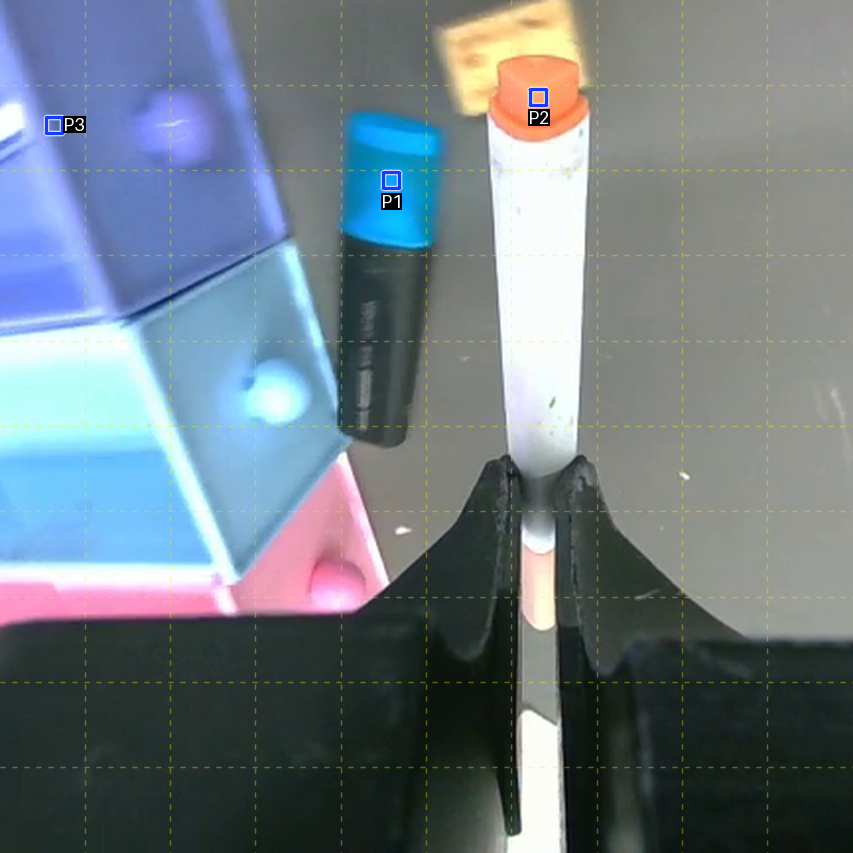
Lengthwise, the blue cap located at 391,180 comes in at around 4cm.
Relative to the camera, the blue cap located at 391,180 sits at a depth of 21cm.
